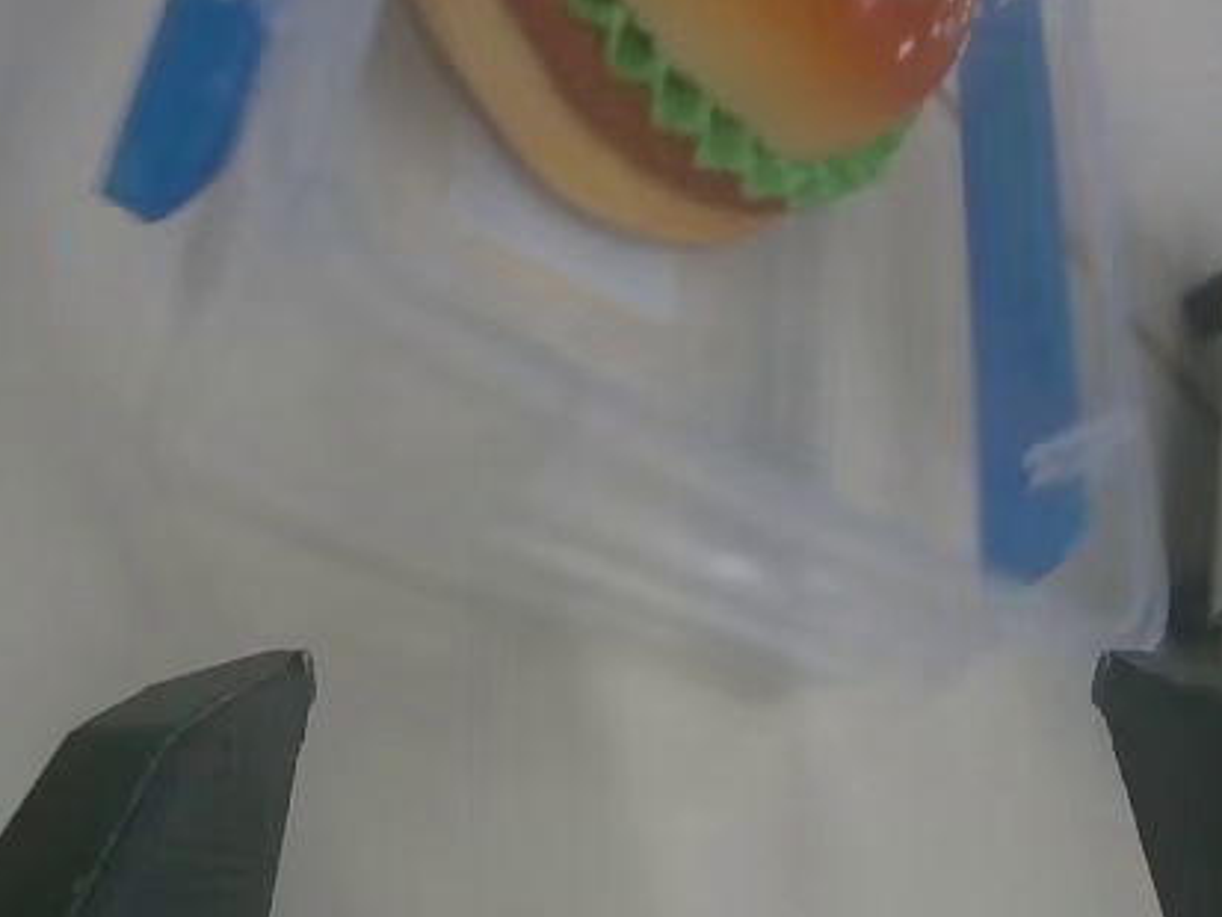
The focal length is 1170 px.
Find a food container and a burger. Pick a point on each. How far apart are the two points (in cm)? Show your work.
Food container: at (832, 445), depth ≈ 21.7 cm
Burger: at (702, 54), depth ≈ 17.5 cm
Offset in the image plane ≈ 6.0 cm
Depth offset = 21.7 − 17.5 = 4.2 cm
Total distance = √(offset in the image plane² + depth offset²) = √(6.0² + 4.2²) = 7.3 cm
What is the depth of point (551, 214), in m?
0.193
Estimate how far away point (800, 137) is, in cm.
19.0
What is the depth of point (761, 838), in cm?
17.8
